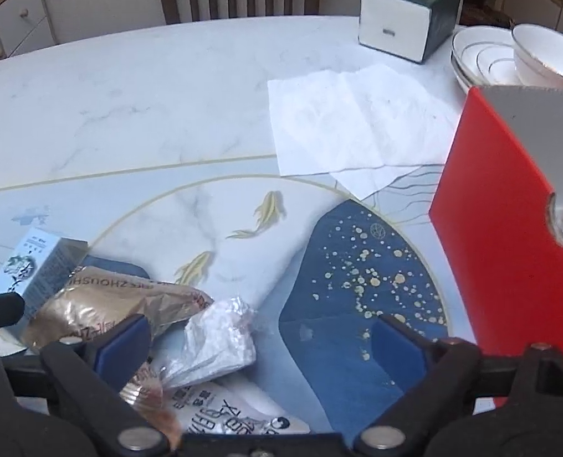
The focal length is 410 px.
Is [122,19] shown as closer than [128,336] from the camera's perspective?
No

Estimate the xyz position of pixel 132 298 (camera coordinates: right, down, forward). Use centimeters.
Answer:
(-7.5, 3.6, 19.8)

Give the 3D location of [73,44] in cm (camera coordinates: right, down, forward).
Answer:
(-29.8, -26.7, 50.1)

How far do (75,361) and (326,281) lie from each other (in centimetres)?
19.1

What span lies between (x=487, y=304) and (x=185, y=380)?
0.558 ft

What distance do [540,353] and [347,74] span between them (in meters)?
0.369

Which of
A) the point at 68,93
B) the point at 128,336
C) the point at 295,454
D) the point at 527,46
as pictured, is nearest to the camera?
the point at 295,454

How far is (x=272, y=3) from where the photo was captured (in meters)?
1.033

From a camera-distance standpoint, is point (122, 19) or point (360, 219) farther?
point (122, 19)

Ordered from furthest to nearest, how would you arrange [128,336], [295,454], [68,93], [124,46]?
[124,46] > [68,93] > [128,336] > [295,454]

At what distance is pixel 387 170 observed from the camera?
317 millimetres

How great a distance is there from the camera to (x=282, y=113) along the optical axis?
364mm

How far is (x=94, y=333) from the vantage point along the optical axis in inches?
6.91

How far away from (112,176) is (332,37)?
0.323 meters

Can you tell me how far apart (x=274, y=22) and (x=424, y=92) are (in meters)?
0.235

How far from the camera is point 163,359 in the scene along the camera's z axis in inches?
8.67

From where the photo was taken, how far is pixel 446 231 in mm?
263

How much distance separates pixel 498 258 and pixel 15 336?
0.941 ft

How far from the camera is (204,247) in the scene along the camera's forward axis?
0.272m

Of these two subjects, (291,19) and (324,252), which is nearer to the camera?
(324,252)

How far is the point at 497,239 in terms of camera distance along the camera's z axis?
0.200 m

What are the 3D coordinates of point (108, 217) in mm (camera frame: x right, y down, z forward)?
(-129, -8, 290)

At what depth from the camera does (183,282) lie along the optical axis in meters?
0.255
